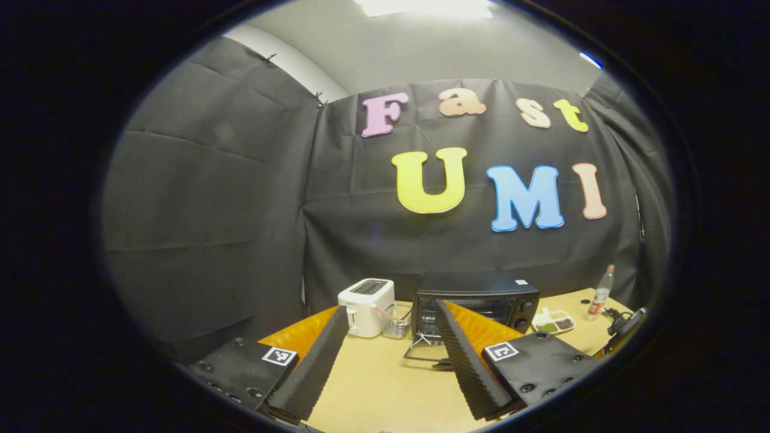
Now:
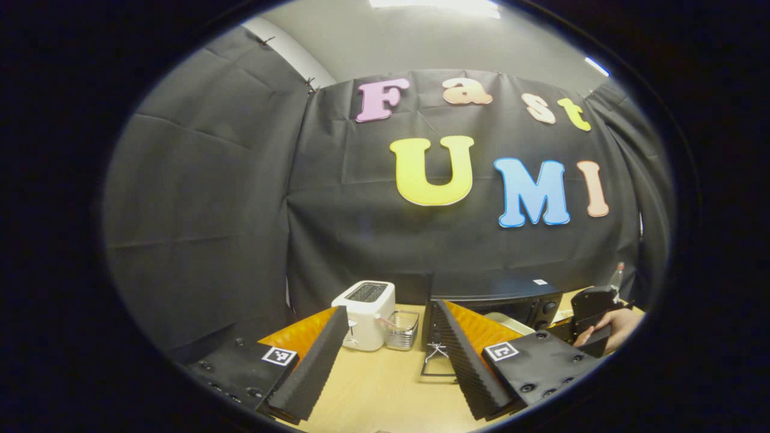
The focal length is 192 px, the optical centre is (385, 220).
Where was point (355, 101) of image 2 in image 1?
[360, 116]
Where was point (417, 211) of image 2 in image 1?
[416, 218]
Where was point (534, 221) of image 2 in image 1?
[526, 225]
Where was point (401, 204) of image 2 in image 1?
[402, 212]
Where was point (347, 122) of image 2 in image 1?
[354, 137]
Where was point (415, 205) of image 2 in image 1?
[414, 213]
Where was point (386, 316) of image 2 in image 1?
[383, 307]
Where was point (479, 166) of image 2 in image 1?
[473, 174]
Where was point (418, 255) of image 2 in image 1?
[417, 257]
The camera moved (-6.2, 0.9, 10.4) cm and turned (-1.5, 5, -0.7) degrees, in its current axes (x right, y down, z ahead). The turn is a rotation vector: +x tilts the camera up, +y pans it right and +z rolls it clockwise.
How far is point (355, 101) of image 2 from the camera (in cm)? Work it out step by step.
Same point in image 1: (360, 116)
Lens distortion: too large to triangulate
Depth ≈ 88.9 cm
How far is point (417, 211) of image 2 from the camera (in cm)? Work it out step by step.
Same point in image 1: (416, 218)
Lens distortion: small
Without the rotation = (416, 218) rotated by (1.5, -5, 0.7) degrees = (399, 213)
Parallax in x = 399 - 417 = -18 px
Pixels from centre = 399 - 385 = 14 px
Depth = (focal length · move right - pixels from centre · move ahead) / parallax = (192 · (-6.2) - 14 · 10.4) / (-18) = (-1190.4 - 145.6) / (-18) = -1336 / (-18) = 74.2 cm
